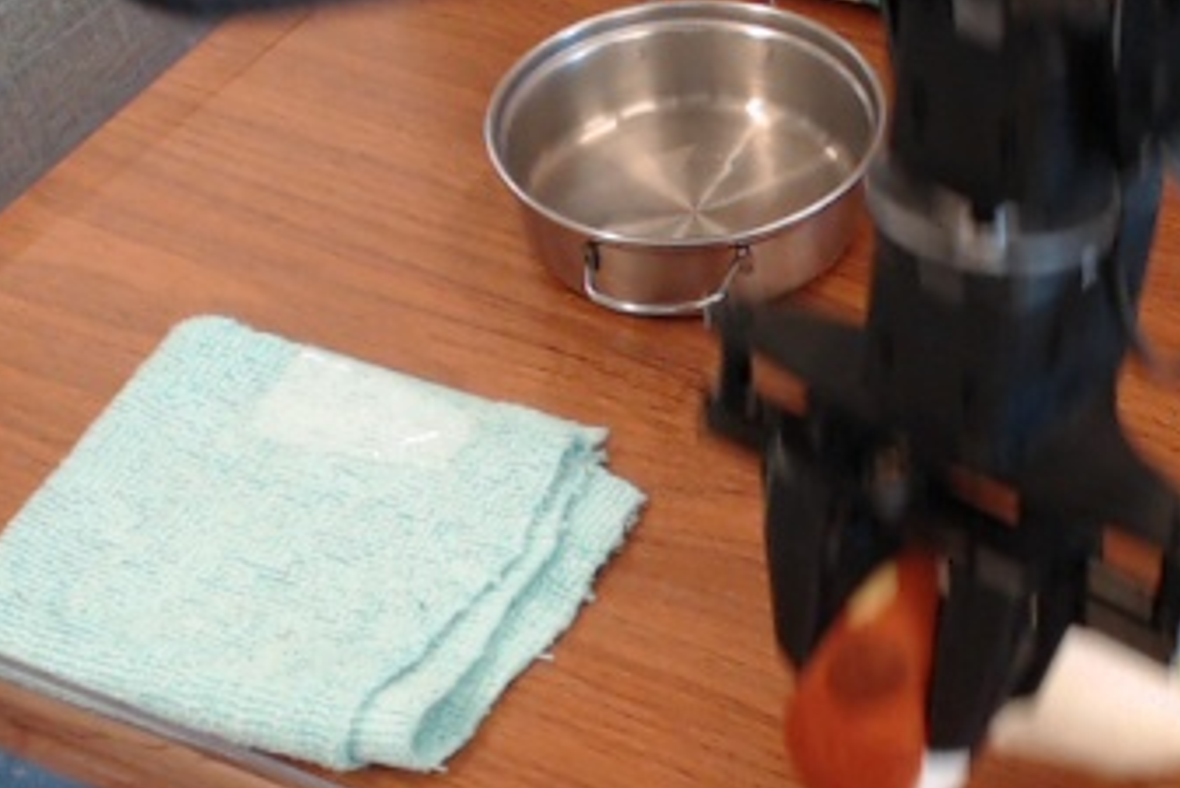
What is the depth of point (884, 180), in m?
0.329
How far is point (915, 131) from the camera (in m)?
0.323
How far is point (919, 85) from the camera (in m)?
0.318
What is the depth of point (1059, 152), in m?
0.315
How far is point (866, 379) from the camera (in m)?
0.354
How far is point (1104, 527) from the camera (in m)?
0.343
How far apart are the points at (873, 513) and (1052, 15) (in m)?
0.107
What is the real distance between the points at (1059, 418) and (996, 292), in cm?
4.0
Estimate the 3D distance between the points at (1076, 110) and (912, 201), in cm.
2.9
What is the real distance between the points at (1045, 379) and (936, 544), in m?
0.039
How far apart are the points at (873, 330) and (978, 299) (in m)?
0.024
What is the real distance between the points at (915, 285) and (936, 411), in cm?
2.3
